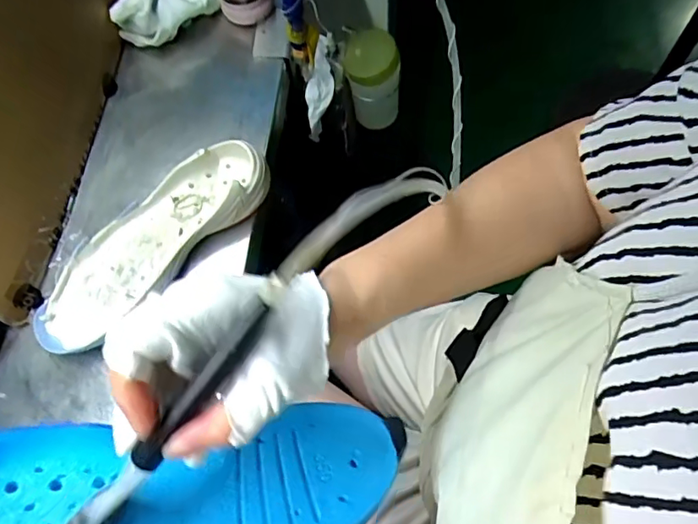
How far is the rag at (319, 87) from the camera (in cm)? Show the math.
Opposite edges: (331, 33), (314, 141)
Physical span: about 15.0 cm
Apparent span = sqrt((331 - 314)^2 + (141 - 33)^2) = 109 px
Focal length: about 550 px
Depth = focal length * physical span / apparent span = 550 * 15.0 / 109 = 75.7 cm
